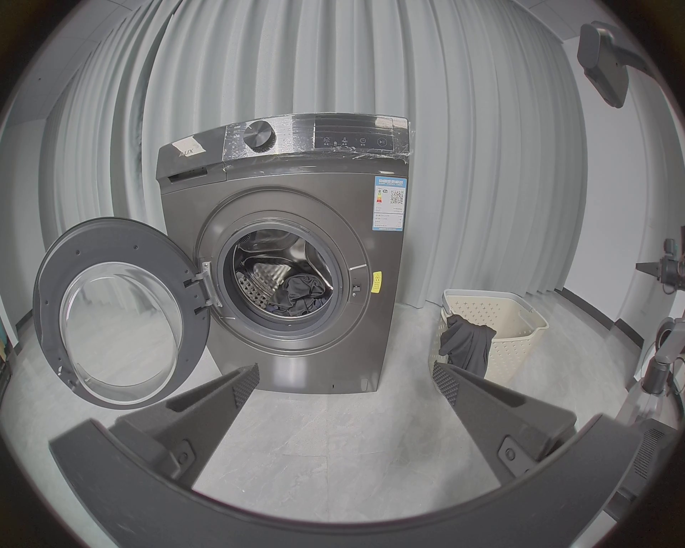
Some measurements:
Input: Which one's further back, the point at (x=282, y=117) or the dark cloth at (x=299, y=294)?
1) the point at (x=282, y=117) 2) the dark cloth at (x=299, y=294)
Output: 2) the dark cloth at (x=299, y=294)
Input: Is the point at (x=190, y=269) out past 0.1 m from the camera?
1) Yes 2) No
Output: 1) Yes
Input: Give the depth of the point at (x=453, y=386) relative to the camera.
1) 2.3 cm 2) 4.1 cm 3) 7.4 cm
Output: 3) 7.4 cm
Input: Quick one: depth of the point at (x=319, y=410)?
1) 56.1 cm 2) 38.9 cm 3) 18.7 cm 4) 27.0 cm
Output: 1) 56.1 cm
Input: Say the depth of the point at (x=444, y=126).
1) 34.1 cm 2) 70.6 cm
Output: 2) 70.6 cm
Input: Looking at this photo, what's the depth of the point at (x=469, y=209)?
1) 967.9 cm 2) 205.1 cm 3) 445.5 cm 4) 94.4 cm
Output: 4) 94.4 cm
